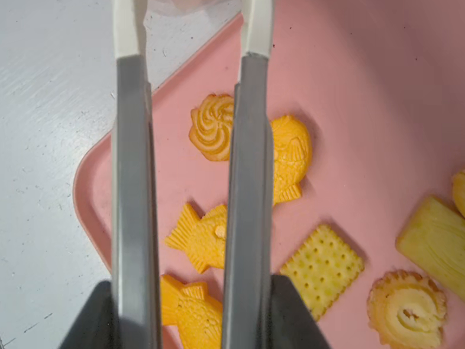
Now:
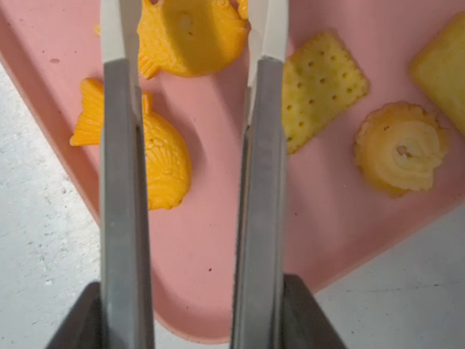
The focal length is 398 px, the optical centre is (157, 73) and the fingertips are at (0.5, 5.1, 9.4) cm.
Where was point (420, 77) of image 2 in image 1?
[405, 251]
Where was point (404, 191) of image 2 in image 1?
out of view
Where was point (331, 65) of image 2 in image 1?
[331, 250]
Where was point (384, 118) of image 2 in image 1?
[384, 286]
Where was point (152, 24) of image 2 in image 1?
[200, 235]
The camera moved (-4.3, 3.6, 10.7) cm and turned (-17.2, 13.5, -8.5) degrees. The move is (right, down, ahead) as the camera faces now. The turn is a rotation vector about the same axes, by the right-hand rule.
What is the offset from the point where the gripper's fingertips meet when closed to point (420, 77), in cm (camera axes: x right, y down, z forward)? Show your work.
Same point in image 1: (405, 251)
Lens distortion: small
Without the rotation = (405, 251) rotated by (17.2, -13.5, 8.5) degrees = (260, 133)
Shift in x = 260 - 420 = -160 px
Pixels from centre = 260 - 157 = 103 px
Depth = (focal length * move right - pixels from centre * move ahead) / shift = (398 * (-4.3) - 103 * 10.7) / (-160) = (-1711.4 - 1102.1) / (-160) = -2813.5 / (-160) = 17.6 cm
Right of the camera = (x - centre x) * depth / focal length = (420 - 157) * 17.6 / 398 = 11.6 cm
Down from the camera = (y - centre y) * depth / focal length = (77 - 73) * 17.6 / 398 = 0.2 cm
From the fingertips = (right, down, depth) - fingertips = (11.6, 0.2, 17.6) - (0.5, 5.1, 9.4) = (11.1, -4.9, 8.2) cm
Would closing now pinch that exact spot? no
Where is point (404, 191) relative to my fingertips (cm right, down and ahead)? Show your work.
Same point in image 1: out of view, so can't triangulate
Depth ~ 18.1 cm
Right of the camera ~ 11.2 cm
Down from the camera ~ 5.0 cm
From the fingertips = (right, down, depth) - fingertips = (11.2, 5.0, 18.1) - (0.5, 5.1, 9.4) = (10.7, -0.1, 8.7) cm
Would closing now pinch that exact spot? no
